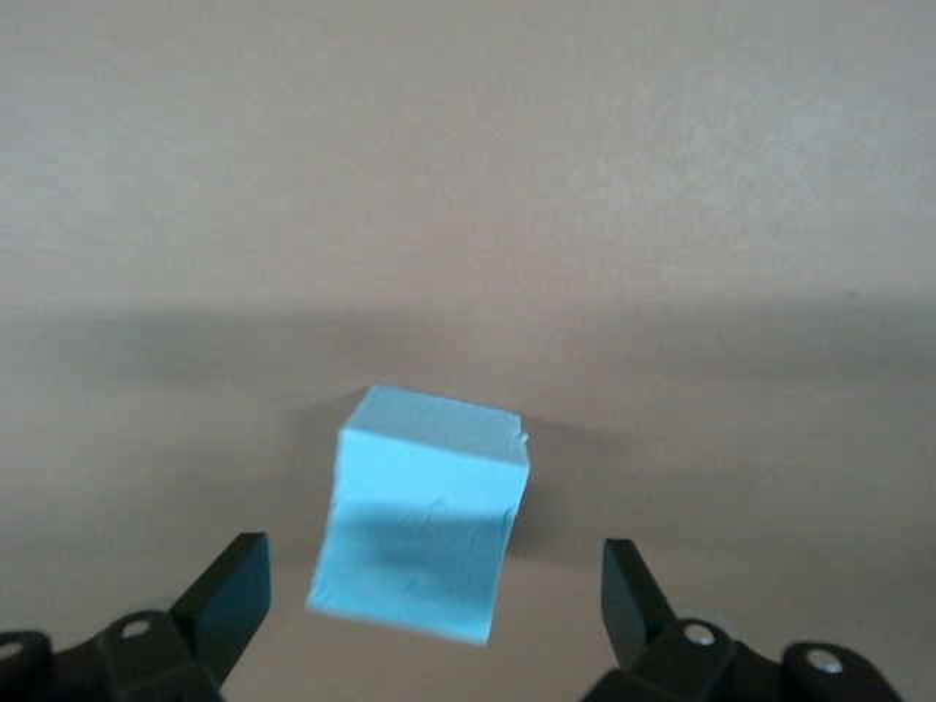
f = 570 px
Does the blue block measure less than 4 cm from side to side? Return a boolean. -> false
Please tell me how long the blue block is. (Unit: centimeters) -> 8.0 cm
Compute the depth of the blue block in camera coordinates. (Unit: centimeters) -> 17.3 cm
